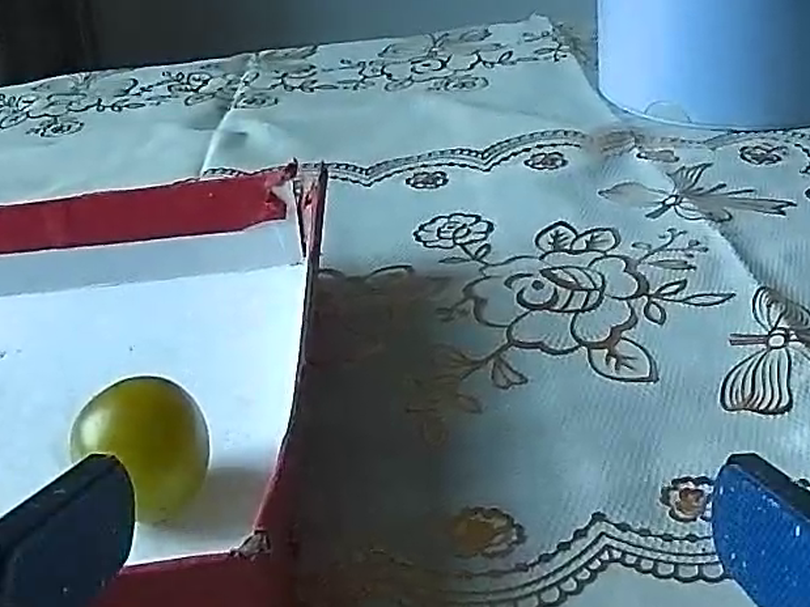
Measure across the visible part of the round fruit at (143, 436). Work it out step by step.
Actual size ≈ 3.3 cm
Endpoints: (98, 393), (198, 489)
Size in pixels = √((198 - 98)² + (489 - 393)²) = 139 px
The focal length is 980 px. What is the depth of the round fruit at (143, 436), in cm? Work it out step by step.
Depth = focal length × actual size / size in pixels = 980 × 3.3 / 139 = 23.3 cm
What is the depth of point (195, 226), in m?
0.342
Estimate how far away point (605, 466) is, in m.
0.241
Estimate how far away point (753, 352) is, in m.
0.277
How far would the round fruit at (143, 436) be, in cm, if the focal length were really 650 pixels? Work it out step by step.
Depth = focal length × actual size / size in pixels = 650 × 3.3 / 139 = 15.4 cm
